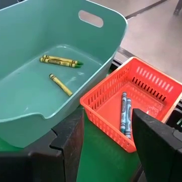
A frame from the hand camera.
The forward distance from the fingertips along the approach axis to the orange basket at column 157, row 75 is 19.7cm.
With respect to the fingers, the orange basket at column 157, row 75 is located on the right.
